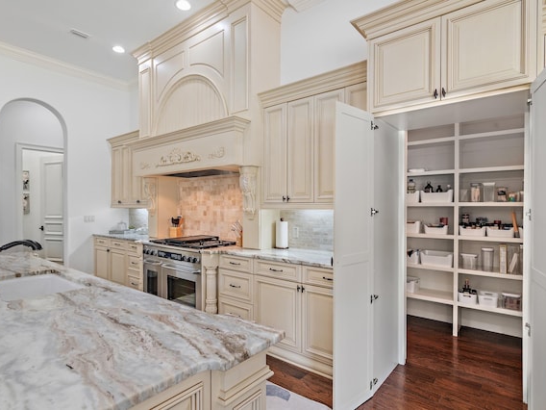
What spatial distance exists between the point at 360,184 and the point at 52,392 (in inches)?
79.6

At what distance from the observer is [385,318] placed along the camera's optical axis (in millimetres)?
2655

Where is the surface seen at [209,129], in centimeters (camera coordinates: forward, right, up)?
(348, -70, 82)

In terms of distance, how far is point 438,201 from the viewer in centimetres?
372

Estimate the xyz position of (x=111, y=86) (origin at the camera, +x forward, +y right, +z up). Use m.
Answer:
(5.50, -2.80, 2.06)

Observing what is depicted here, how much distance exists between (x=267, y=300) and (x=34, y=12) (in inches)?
164

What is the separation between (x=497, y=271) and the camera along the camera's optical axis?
11.1 ft

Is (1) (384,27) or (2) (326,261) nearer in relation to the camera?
(1) (384,27)

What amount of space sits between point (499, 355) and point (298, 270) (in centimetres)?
210

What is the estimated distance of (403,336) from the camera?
9.49ft

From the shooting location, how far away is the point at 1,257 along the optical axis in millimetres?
2599

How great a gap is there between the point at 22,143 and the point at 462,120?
662cm

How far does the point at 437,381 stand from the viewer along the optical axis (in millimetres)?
2607

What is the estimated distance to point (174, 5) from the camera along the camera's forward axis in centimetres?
353

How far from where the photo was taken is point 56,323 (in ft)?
3.94

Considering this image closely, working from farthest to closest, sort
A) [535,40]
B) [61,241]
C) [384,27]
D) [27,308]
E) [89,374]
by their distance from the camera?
[61,241] → [384,27] → [535,40] → [27,308] → [89,374]

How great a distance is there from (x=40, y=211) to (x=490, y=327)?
7.48m

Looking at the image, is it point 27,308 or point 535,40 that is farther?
point 535,40

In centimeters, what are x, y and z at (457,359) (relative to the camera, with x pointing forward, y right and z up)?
(298, 169, -142)

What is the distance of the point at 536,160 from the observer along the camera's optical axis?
1.82 m

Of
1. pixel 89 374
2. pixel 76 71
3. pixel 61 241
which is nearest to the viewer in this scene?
pixel 89 374

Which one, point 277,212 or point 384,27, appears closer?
point 384,27

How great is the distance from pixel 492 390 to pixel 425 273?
1651 millimetres
